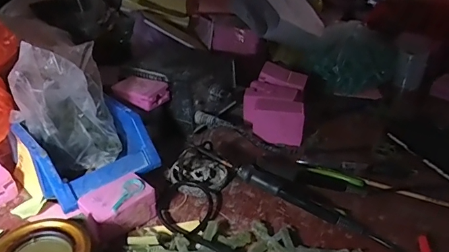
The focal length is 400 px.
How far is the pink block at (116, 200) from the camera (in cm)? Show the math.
Opposite edges: (85, 214), (150, 185)
True size ≈ 7.5 cm
Apparent size = √((150 - 85)² + (214 - 185)²) = 71 px
Distance from the camera = focal length × true size / apparent size = 400 × 7.5 / 71 = 42.3 cm
